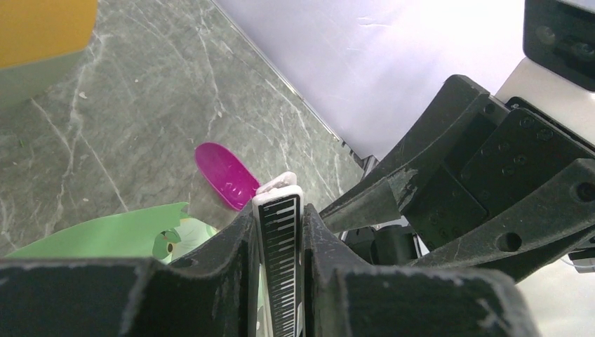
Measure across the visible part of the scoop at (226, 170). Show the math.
Real size ~ 5.6 cm
Opposite edges: (211, 185), (239, 160)
Apparent size = sqrt((239 - 211)**2 + (185 - 160)**2) = 38 px
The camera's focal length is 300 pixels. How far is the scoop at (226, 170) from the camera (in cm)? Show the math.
Distance = focal length * real size / apparent size = 300 * 5.6 / 38 = 44.2 cm
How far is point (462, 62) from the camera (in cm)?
55.7
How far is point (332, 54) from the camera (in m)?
0.645
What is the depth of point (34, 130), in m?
0.343
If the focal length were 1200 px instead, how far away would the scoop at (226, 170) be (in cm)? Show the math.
Distance = focal length * real size / apparent size = 1200 * 5.6 / 38 = 176.8 cm
